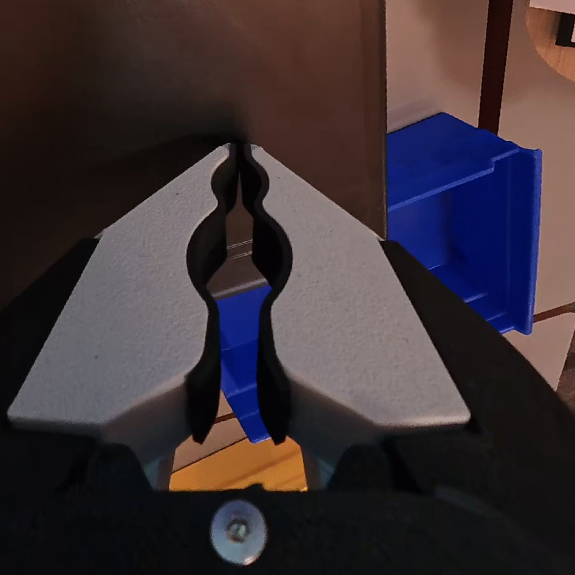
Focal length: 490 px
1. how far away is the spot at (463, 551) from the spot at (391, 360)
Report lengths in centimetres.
2.6 cm
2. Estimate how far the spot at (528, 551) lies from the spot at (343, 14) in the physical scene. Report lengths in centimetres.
12.5 cm
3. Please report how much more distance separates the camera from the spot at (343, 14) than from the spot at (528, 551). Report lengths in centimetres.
7.0 cm
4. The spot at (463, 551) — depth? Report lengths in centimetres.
5.7 cm
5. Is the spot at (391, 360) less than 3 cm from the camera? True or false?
false
